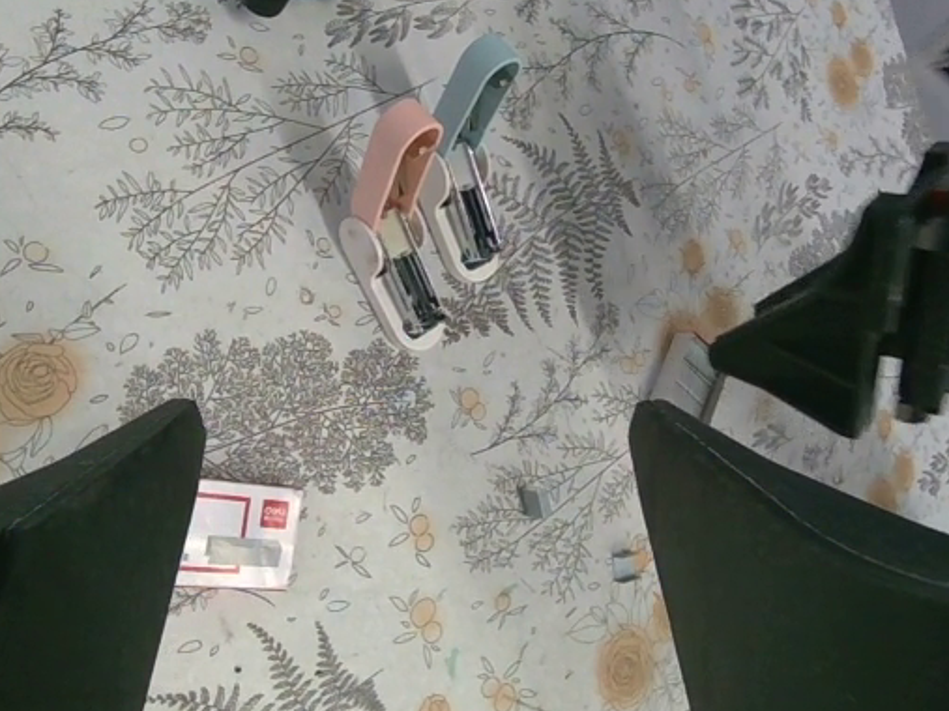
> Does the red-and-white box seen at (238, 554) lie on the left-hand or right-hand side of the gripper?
Left
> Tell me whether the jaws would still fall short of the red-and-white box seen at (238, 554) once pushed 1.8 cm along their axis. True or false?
True
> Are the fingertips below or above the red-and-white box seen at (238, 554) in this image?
Above
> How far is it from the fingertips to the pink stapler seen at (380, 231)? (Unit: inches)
About 7.4 in
